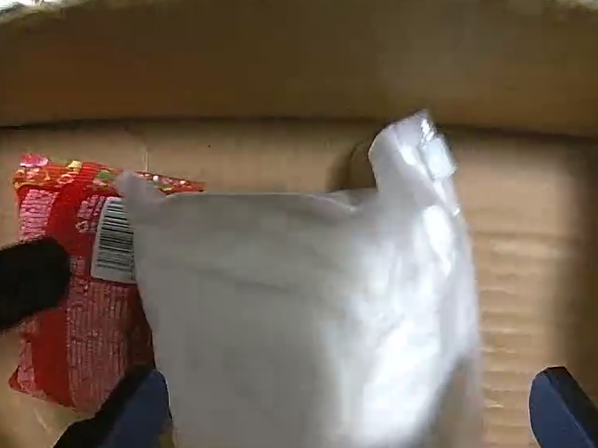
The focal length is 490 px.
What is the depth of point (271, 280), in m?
0.126
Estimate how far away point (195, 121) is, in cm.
18.0
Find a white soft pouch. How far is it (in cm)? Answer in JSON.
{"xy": [310, 324], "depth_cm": 12.6}
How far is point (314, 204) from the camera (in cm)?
13.4
